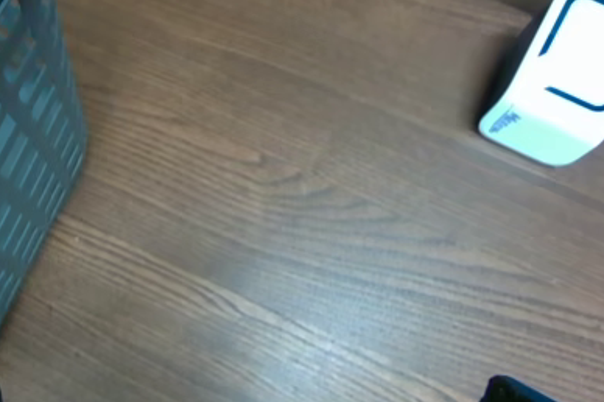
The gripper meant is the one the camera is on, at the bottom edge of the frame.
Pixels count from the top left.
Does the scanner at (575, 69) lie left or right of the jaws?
right

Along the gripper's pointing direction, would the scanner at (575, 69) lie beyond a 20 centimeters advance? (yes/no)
yes

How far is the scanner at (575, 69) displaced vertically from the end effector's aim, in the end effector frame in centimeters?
0.3 centimeters up

